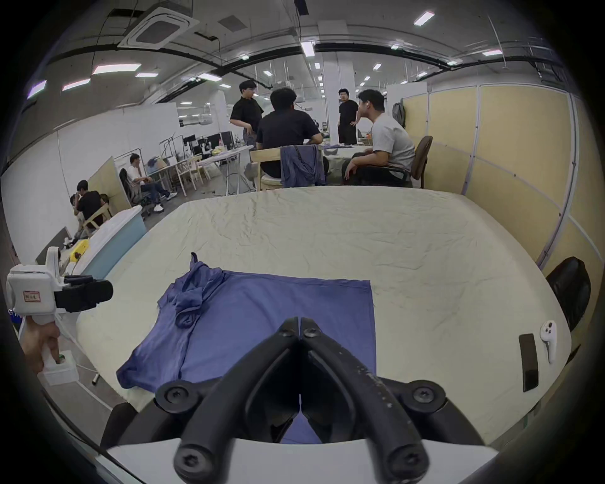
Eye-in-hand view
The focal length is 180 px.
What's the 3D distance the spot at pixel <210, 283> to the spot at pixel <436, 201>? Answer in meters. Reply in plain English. The spot at pixel <436, 201> lies at a distance from the spot at pixel <210, 283> of about 1.059 m.
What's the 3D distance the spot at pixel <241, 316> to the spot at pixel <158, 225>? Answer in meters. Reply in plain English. The spot at pixel <158, 225> lies at a distance from the spot at pixel <241, 316> of about 0.958 m.
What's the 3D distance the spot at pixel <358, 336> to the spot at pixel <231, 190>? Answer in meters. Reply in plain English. The spot at pixel <231, 190> lies at a distance from the spot at pixel <358, 336> of about 2.205 m.
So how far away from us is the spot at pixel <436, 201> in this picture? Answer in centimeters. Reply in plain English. From the lens, the spot at pixel <436, 201> is about 75.3 cm away.
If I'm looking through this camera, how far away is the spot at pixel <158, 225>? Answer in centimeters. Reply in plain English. Seen from the camera, the spot at pixel <158, 225> lies at a depth of 88.3 cm.
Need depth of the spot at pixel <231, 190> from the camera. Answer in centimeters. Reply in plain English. The distance between the lens and the spot at pixel <231, 190> is 208.5 cm.
